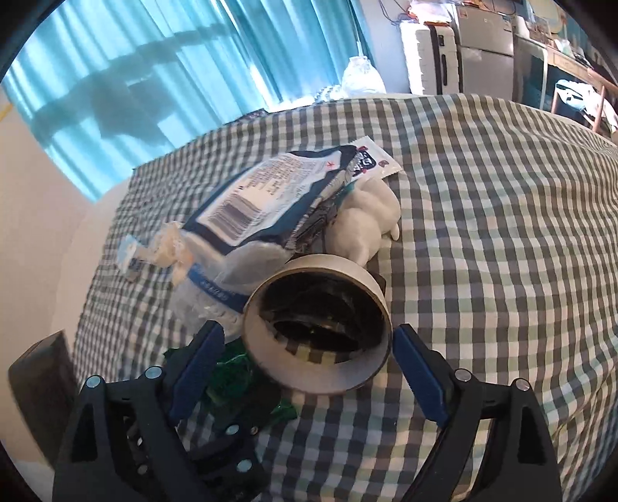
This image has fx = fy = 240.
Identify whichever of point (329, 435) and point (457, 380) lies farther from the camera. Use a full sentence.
From the camera's viewpoint, the farther of point (329, 435) and point (457, 380) is point (329, 435).
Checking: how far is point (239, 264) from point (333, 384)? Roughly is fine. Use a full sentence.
Measured point to point, point (239, 264) and point (333, 384) are 3 in apart.
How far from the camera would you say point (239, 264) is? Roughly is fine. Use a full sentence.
Point (239, 264) is at a depth of 4 in.
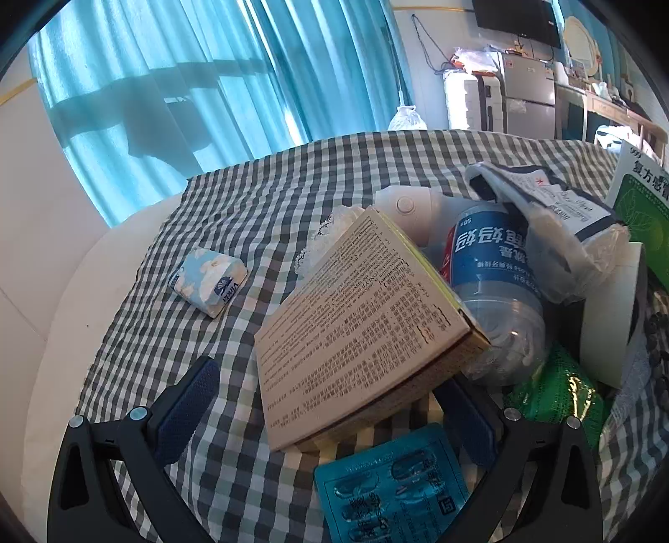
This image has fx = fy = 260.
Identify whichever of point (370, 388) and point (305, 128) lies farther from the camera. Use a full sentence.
From the camera's viewpoint, the farther of point (370, 388) and point (305, 128) is point (305, 128).
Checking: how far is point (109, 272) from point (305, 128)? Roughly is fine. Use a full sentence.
Measured point to point, point (109, 272) and point (305, 128) are 73 in apart.
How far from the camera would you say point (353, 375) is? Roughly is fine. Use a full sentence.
Point (353, 375) is at a depth of 3 in.
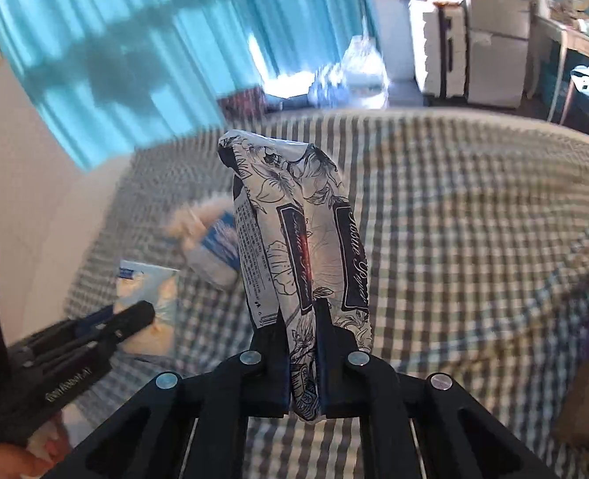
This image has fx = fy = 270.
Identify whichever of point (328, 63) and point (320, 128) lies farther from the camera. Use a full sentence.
From the camera's viewpoint, the farther of point (328, 63) and point (320, 128) is point (328, 63).
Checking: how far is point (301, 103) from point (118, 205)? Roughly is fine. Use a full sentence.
Measured point to point, point (301, 103) and point (118, 205) are 54 in apart.
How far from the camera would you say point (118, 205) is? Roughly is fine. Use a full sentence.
Point (118, 205) is at a depth of 19 in.
